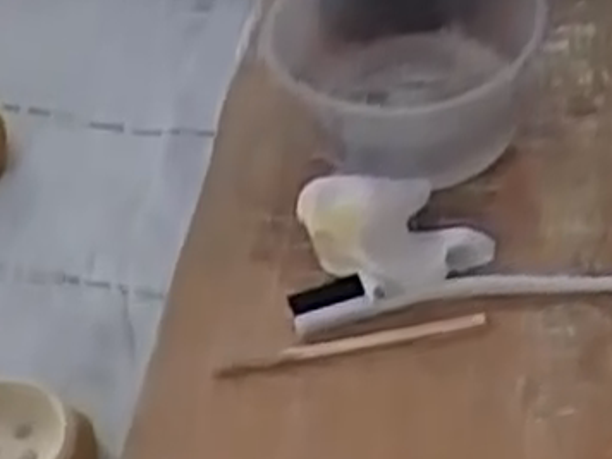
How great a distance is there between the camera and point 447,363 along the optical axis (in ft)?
1.92

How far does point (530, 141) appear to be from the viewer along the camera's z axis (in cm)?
67.5

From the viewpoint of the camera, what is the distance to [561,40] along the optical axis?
705 mm

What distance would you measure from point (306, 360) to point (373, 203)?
8.2cm

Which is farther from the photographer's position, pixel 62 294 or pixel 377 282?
pixel 62 294

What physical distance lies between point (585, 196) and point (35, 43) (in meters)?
0.47

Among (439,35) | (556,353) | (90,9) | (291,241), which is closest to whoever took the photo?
(556,353)

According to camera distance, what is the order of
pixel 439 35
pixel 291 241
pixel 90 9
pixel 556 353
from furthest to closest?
pixel 90 9
pixel 439 35
pixel 291 241
pixel 556 353

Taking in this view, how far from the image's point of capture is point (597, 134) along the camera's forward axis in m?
0.67

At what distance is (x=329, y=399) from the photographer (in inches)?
22.85

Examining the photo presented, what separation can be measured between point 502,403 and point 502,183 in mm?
133

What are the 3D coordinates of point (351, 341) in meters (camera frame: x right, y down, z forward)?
(0.021, 0.051, 0.603)

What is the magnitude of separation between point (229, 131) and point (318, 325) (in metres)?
0.12

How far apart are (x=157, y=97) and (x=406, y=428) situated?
42.9cm

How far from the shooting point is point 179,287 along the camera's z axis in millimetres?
618

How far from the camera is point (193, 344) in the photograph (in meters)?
0.60

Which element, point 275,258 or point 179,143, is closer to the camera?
point 275,258

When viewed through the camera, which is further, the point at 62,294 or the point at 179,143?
the point at 179,143

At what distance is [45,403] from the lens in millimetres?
606

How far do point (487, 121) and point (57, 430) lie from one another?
9.84 inches

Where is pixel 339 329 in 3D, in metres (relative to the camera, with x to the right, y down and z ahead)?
(0.016, 0.046, 0.604)

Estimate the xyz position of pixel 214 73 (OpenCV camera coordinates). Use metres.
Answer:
(-0.061, -0.103, 0.872)

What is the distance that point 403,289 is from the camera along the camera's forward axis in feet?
1.98
